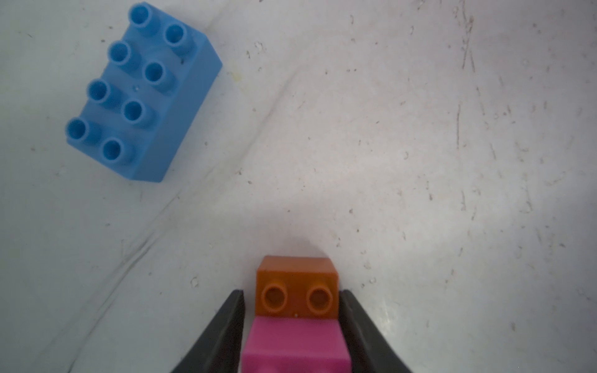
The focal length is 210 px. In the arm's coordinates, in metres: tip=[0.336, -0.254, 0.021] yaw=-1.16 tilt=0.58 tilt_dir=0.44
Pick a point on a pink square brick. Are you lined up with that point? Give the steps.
Pink square brick: at (289, 345)
Spot straight below the gripper: (294, 302)
Offset right in the picture: about -0.001 m
Offset up in the picture: about -0.001 m
Picture right, in the arm's axes = (cos(yaw), sin(yaw)) = (cos(-1.16), sin(-1.16)) = (0.399, -0.917)
Picture up, in the arm's axes = (-sin(yaw), cos(yaw)) = (0.917, 0.399)
Move = offset right * picture right + offset up * picture up = -0.001 * (0.399, -0.917) + (-0.001) * (0.917, 0.399) = (-0.001, 0.001) m
Goal = tip + move = (0.336, -0.254) + (-0.001, 0.001) = (0.335, -0.253) m
Distance to move = sqrt((-0.001)^2 + 0.001^2) = 0.001 m
Lined up (within 0.02 m)? 0.001 < 0.02, so yes
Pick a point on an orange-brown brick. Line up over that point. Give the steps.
Orange-brown brick: at (297, 283)
Spot straight below the gripper: (294, 302)
Offset right in the picture: about 0.002 m
Offset up in the picture: about 0.014 m
Picture right, in the arm's axes = (cos(yaw), sin(yaw)) = (cos(-1.16), sin(-1.16)) = (0.399, -0.917)
Picture up, in the arm's axes = (-sin(yaw), cos(yaw)) = (0.917, 0.399)
Move = offset right * picture right + offset up * picture up = 0.002 * (0.399, -0.917) + 0.014 * (0.917, 0.399) = (0.014, 0.004) m
Goal = tip + move = (0.336, -0.254) + (0.014, 0.004) = (0.350, -0.250) m
Distance to move = sqrt(0.014^2 + 0.004^2) = 0.015 m
Lined up already (within 0.02 m)? 0.015 < 0.02, so yes
